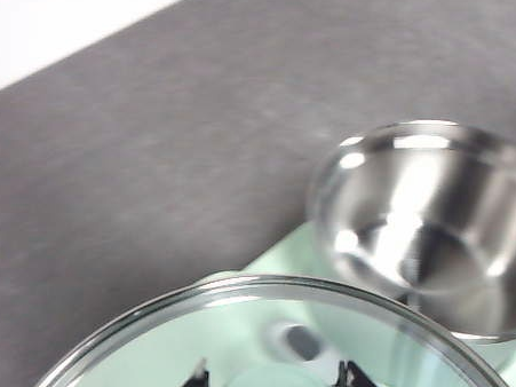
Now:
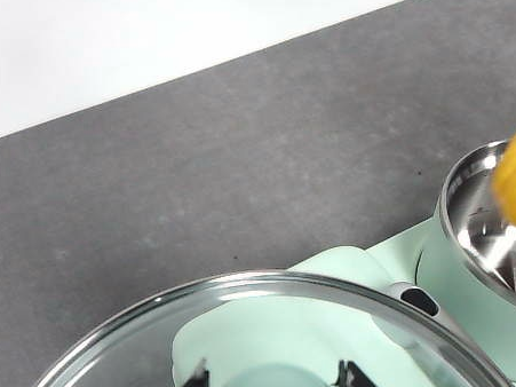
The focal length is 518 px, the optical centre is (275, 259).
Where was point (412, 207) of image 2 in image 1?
[299, 199]
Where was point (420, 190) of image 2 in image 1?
[305, 178]
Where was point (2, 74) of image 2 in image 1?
out of view
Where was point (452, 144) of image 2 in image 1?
[334, 121]
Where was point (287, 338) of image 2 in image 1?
out of view
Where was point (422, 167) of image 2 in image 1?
[305, 151]
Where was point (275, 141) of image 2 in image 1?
[139, 143]
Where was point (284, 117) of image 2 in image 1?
[146, 113]
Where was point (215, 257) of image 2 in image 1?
[87, 295]
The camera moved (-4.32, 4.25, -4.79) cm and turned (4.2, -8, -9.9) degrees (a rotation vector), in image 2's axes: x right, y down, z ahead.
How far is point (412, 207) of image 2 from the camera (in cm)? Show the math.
In image 1: (299, 199)
Lens distortion: small
Corrected for the turn = (299, 199) rotated by (-4.2, 8, 9.9) degrees = (379, 248)
Disparity in y = 248 − 207 = 41 px
Pixels from centre = 248 − 259 = -11 px
Depth = (focal length × move down − pixels from centre × move ahead) / disparity = (518 × 4.25 − (-11) × (-4.79)) / 41 = (2201.5 − 52.69) / 41 = 2148.81 / 41 = 52.4 cm
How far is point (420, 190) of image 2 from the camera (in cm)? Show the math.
In image 1: (305, 178)
Lens distortion: small
Corrected for the turn = (305, 178) rotated by (-4.2, 8, 9.9) degrees = (388, 228)
Disparity in y = 228 − 190 = 38 px
Pixels from centre = 228 − 259 = -31 px
Depth = (focal length × move down − pixels from centre × move ahead) / disparity = (518 × 4.25 − (-31) × (-4.79)) / 38 = (2201.5 − 148.49) / 38 = 2053.01 / 38 = 54.0 cm
